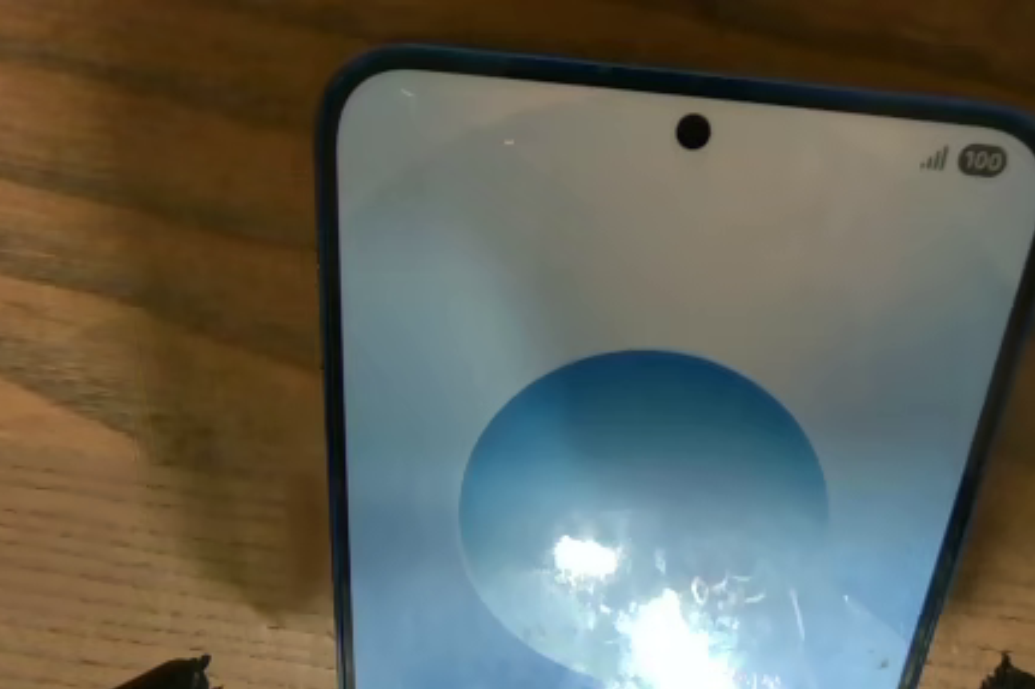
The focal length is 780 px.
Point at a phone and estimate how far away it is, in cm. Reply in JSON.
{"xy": [680, 277], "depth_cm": 8.4}
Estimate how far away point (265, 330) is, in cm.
9.4
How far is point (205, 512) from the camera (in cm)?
10.4
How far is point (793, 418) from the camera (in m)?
0.089
